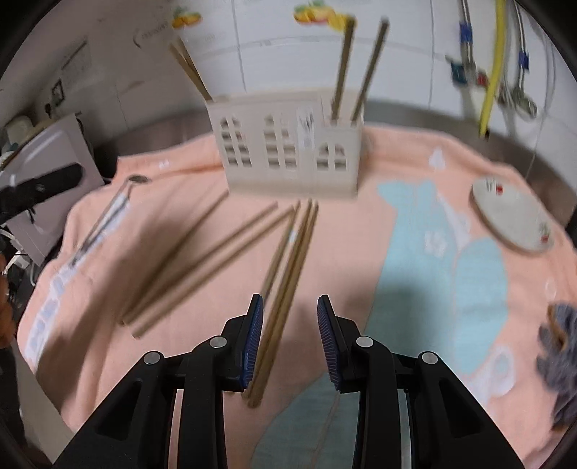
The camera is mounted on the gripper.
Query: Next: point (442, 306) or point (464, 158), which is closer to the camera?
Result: point (442, 306)
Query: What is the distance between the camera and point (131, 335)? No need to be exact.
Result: 17 centimeters
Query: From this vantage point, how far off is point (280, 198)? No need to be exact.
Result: 30 centimeters
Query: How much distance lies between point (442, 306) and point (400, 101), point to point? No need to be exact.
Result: 33 centimeters
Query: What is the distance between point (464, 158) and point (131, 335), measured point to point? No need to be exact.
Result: 55 centimeters
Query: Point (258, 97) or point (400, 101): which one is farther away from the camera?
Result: point (400, 101)
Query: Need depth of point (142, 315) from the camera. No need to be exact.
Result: 19 centimeters
